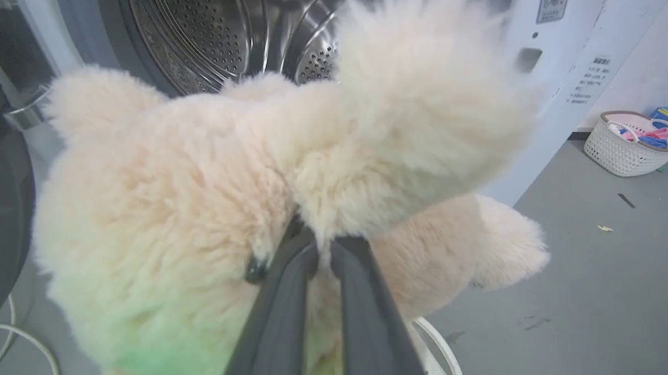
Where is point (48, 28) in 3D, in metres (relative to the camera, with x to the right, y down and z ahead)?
(-0.201, -0.112, 0.174)

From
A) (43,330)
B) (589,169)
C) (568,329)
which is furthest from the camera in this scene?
(589,169)

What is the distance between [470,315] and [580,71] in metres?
0.497

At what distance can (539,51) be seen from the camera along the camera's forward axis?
0.787 feet

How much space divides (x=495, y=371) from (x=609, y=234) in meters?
0.598

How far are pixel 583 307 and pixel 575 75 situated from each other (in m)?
0.618

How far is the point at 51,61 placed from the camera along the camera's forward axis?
0.189 meters

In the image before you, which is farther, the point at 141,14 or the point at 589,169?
the point at 589,169

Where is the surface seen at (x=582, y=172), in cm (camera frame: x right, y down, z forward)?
(89.3, -5.3, 94.9)

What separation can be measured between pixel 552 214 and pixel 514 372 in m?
0.501

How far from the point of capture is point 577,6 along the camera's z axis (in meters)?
0.212

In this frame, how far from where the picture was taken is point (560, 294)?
24.27 inches

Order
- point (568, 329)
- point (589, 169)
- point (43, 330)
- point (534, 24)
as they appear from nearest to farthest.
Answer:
1. point (534, 24)
2. point (43, 330)
3. point (568, 329)
4. point (589, 169)

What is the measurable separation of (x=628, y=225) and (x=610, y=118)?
16.73 inches

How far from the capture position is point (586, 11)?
0.690 feet

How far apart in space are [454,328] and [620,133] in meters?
0.965

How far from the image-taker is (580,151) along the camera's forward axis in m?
1.044

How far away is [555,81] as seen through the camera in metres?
0.251

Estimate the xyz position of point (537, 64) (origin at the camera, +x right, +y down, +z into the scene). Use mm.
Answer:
(192, -117, 249)

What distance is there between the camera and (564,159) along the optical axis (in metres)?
0.991

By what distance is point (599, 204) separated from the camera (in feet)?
2.743

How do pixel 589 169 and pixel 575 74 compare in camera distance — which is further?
pixel 589 169
